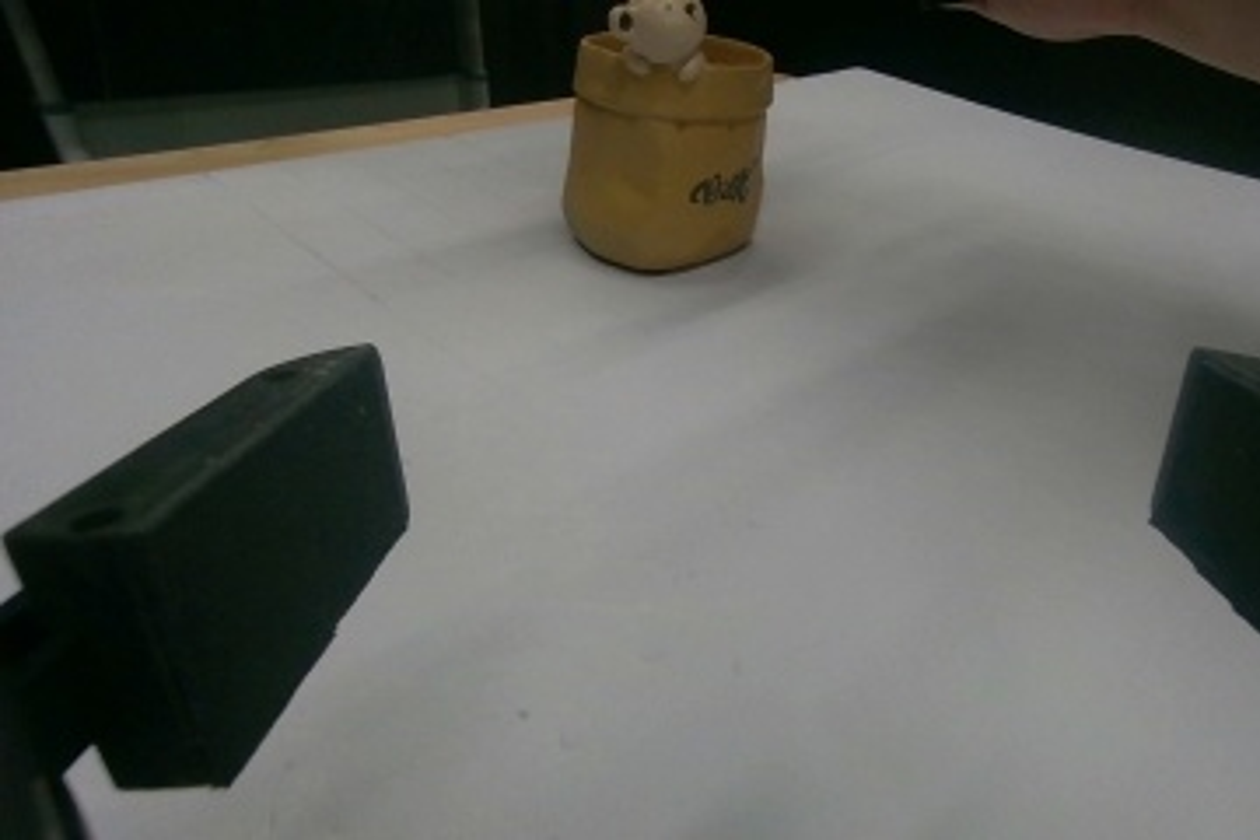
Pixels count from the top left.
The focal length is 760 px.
Q1. What would you say the width of the pot near x=666, y=159 is?
A1. ~74 mm

Q2. From this vantage point, how far off is the pot near x=666, y=159?
A2. ~282 mm

